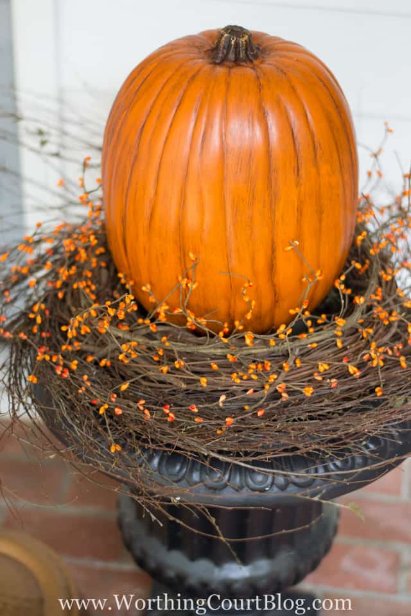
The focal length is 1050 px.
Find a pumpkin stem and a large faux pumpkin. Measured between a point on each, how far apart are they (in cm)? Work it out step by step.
Pumpkin stem: at (235, 46), depth ≈ 111.5 cm
Large faux pumpkin: at (231, 175), depth ≈ 109.6 cm
Gap in the image plane ≈ 13.9 cm
Depth gap = 111.5 - 109.6 = 1.9 cm
Total distance = sqrt(gap in the image plane^2 + depth gap^2) = sqrt(13.9^2 + 1.9^2) = 14.0 cm
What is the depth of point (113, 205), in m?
1.179
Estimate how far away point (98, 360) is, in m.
1.211
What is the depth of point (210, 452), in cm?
108.7
